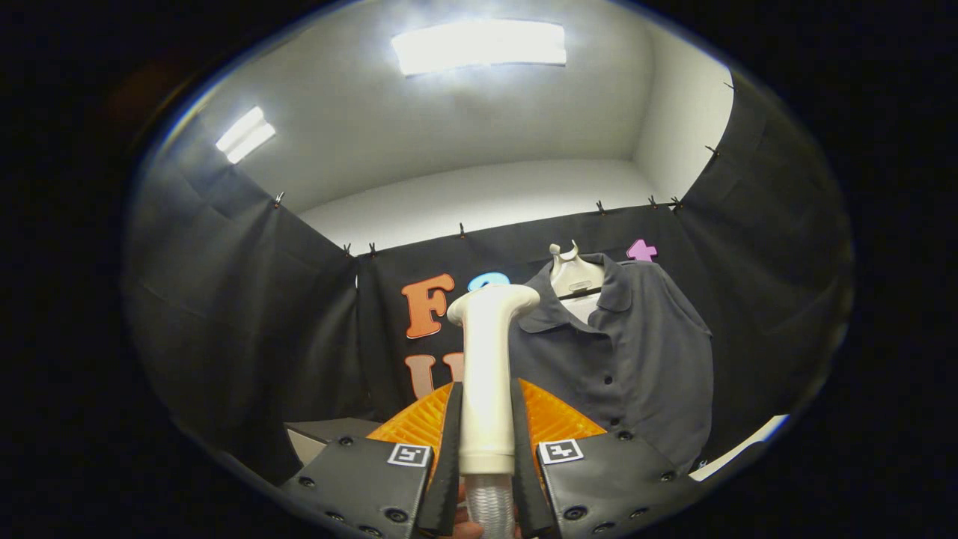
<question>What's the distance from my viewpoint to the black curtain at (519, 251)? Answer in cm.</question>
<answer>118.9 centimetres</answer>
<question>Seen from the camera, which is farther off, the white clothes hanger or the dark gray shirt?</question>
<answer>the white clothes hanger</answer>
